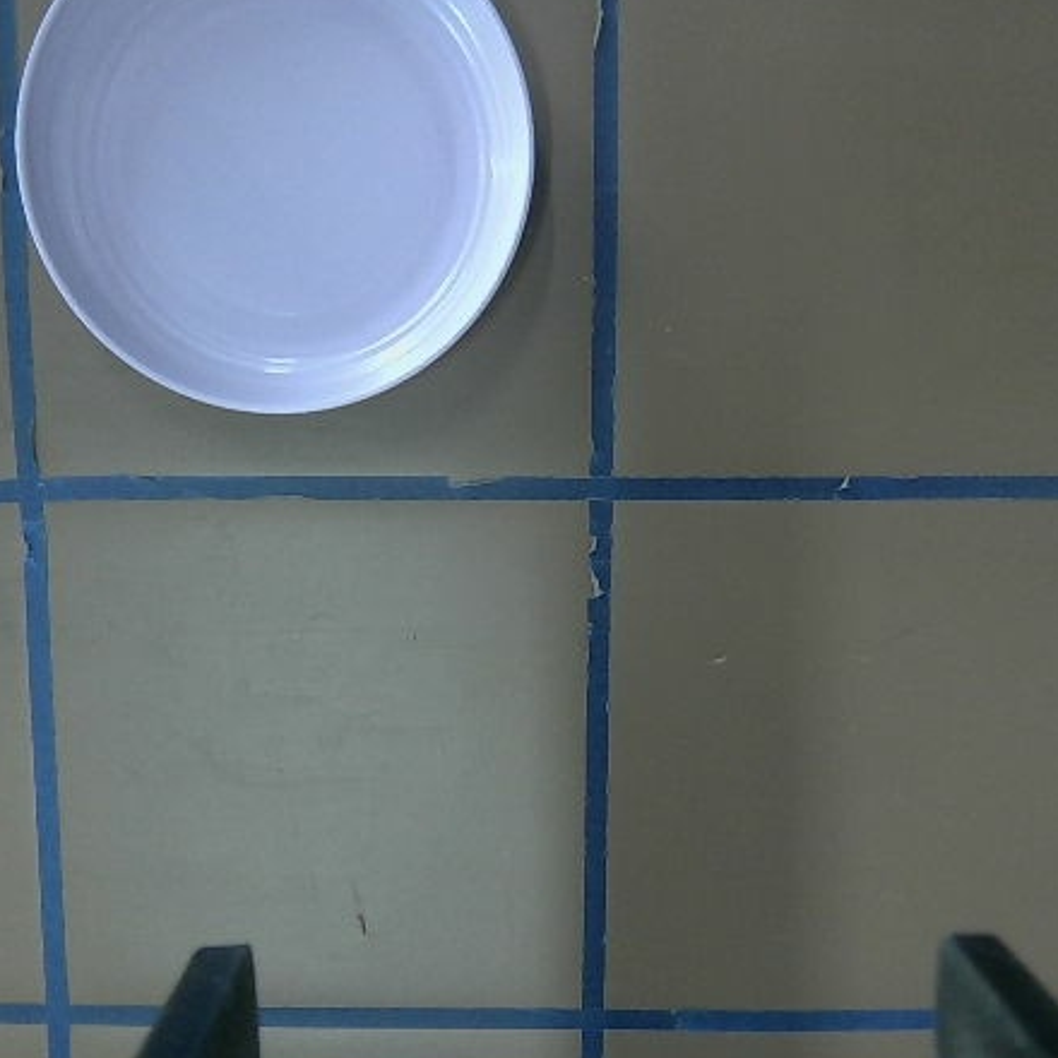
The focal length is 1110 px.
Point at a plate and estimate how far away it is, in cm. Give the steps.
Pixel: (280, 176)
Opposite edges: (22, 199), (527, 199)
Size in the image = 527 - 22 = 505 px
Physical size ~ 19.6 cm
Distance from the camera = focal length * physical size / size in the image = 1110 * 19.6 / 505 = 43.1 cm
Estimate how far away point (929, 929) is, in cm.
49.4
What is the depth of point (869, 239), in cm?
45.5
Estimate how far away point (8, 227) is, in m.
0.460
